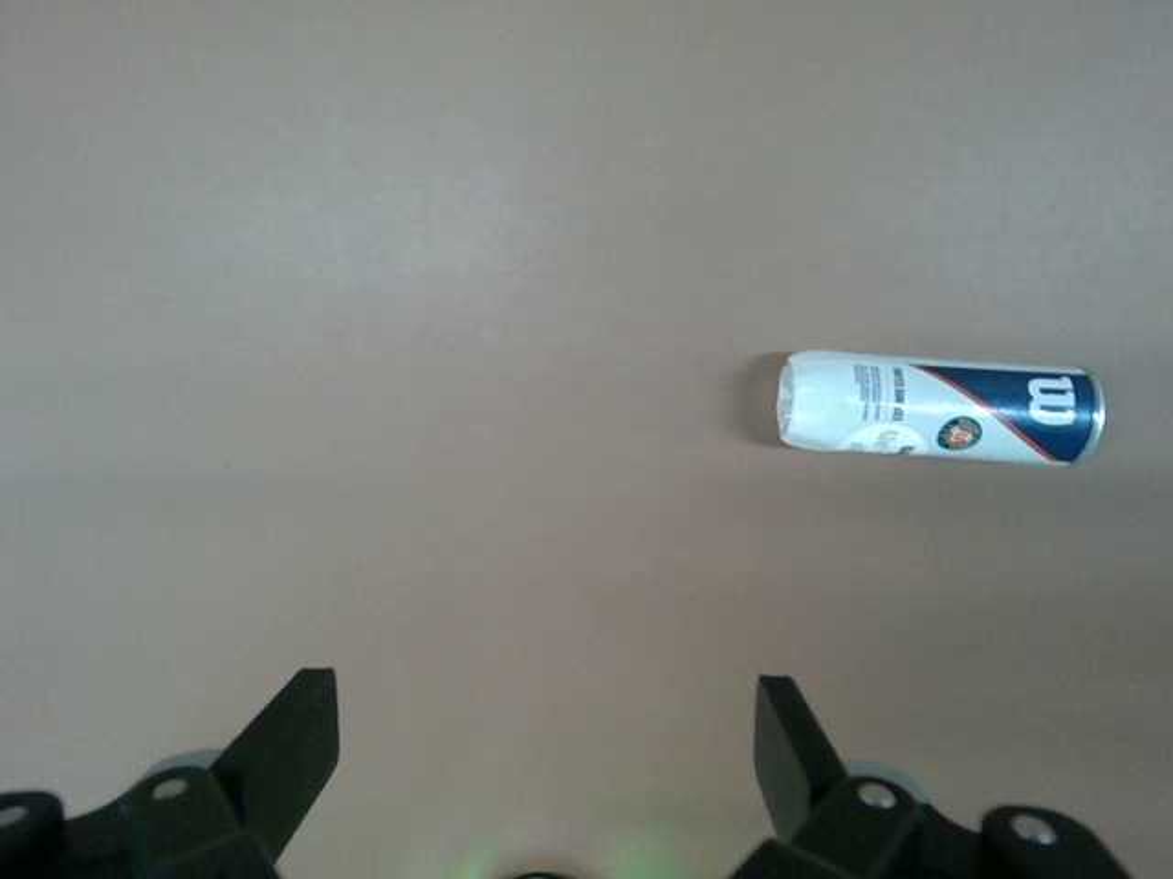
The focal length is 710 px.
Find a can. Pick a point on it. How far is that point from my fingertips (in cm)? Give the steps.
Where the fingertips would meet: at (547, 715), depth ≈ 16.4 cm
Can: at (1019, 412), depth ≈ 49.1 cm
Forward = object depth − fingertip depth = 49.1 − 16.4 = 32.7 cm
Right of the fingertips ≈ 30.8 cm
Down from the fingertips ≈ -8.6 cm
Straight-line distance = √(forward² + right² + down²) = √(32.7² + 30.8² + (-8.6)²) = 45.7 cm
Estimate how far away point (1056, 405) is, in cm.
48.9
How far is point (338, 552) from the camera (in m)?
0.635
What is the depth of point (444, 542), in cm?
62.4
